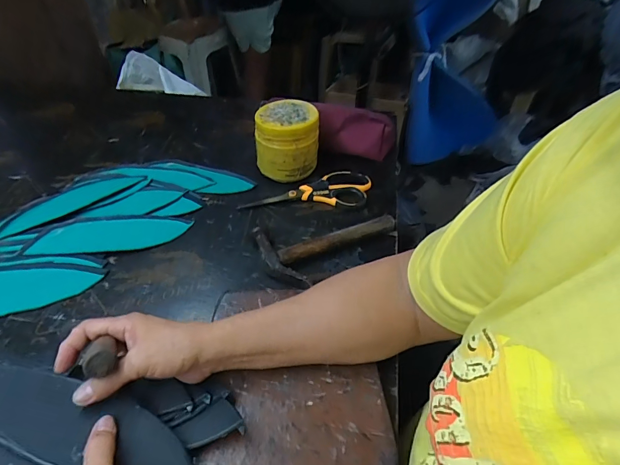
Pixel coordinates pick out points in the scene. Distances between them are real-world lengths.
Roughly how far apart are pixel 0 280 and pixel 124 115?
394mm

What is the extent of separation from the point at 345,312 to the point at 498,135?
1.465 metres

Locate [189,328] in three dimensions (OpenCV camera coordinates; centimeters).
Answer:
(-10.8, 8.6, 34.2)

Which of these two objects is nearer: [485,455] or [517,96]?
[485,455]

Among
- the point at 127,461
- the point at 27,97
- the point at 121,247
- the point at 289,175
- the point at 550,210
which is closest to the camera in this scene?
the point at 550,210

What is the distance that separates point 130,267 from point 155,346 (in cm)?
20.1

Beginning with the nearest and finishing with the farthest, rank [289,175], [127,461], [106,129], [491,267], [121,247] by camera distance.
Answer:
[491,267] → [127,461] → [121,247] → [289,175] → [106,129]

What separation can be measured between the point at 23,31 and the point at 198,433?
1566 mm

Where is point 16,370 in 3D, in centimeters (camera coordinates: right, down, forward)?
(-25.5, 12.0, 32.2)

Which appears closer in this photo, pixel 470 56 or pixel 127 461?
pixel 127 461

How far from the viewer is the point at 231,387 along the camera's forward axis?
369 millimetres

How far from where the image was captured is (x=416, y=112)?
1.556 meters

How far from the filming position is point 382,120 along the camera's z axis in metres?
0.612

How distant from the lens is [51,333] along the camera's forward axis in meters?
0.425

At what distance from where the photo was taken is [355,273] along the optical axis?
1.305 ft

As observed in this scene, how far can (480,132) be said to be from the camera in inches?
66.23

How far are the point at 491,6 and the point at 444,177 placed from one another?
2.081 ft

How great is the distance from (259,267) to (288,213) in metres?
0.106

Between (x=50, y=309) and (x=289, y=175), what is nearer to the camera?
(x=50, y=309)

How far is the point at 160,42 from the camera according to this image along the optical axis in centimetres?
162.4

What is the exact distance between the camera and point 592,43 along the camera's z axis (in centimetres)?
138.6

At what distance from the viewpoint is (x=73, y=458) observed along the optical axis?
0.963ft

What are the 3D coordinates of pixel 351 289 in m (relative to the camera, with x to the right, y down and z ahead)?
(0.038, 0.055, 0.378)
